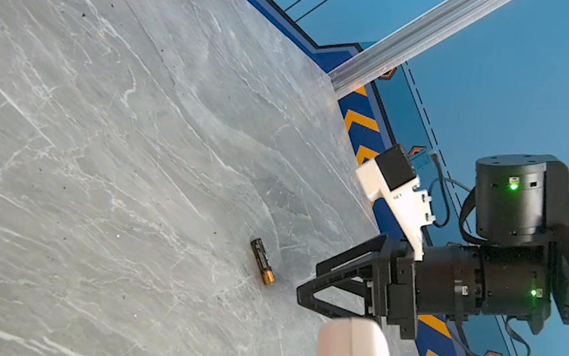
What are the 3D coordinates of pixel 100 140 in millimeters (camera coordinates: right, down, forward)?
(-127, -22, 341)

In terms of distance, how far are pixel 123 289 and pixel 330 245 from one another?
0.338m

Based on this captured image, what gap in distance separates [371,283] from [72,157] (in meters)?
0.229

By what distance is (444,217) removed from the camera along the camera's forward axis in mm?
814

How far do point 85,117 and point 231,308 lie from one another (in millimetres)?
175

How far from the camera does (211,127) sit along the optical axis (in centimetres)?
46.7

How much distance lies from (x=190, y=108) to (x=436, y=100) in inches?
22.74

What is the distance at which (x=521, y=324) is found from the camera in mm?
701

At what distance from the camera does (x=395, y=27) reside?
884mm

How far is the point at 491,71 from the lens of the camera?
815 millimetres

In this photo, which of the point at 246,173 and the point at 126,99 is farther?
the point at 246,173

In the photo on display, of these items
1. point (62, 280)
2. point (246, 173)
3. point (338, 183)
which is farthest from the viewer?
point (338, 183)

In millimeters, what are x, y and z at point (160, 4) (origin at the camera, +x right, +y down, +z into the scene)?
(-119, -159, 484)

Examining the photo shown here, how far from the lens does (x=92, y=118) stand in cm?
34.4

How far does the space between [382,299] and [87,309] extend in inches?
8.10

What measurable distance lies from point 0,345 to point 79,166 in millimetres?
118

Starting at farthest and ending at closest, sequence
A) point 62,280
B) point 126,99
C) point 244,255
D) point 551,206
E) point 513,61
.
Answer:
1. point 513,61
2. point 244,255
3. point 126,99
4. point 551,206
5. point 62,280

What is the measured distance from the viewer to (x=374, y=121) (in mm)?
931

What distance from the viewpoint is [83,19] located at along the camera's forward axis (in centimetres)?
38.1

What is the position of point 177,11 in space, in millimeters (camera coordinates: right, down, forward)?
(-108, -162, 507)

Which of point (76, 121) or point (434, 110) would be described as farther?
point (434, 110)

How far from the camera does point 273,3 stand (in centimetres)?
76.1

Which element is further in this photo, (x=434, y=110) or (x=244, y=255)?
(x=434, y=110)
